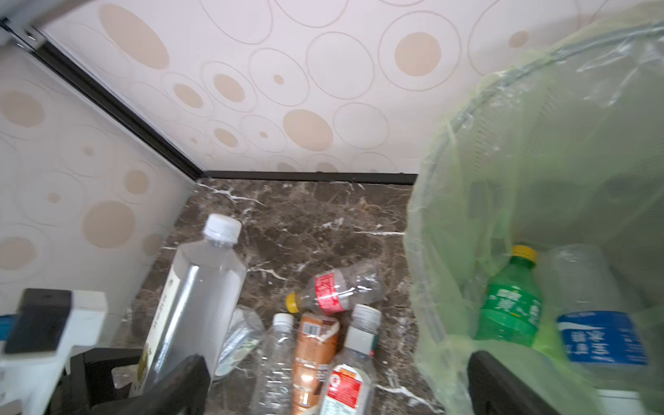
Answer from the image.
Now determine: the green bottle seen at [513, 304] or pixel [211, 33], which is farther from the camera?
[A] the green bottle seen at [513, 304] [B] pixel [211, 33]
[B]

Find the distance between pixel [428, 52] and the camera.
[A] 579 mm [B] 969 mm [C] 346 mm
[C]

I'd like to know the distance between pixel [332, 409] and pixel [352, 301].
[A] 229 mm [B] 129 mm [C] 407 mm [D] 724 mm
[B]

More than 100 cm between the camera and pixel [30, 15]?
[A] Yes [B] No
[B]

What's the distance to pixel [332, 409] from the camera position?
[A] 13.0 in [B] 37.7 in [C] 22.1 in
[A]

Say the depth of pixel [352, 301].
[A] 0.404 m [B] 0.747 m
[A]

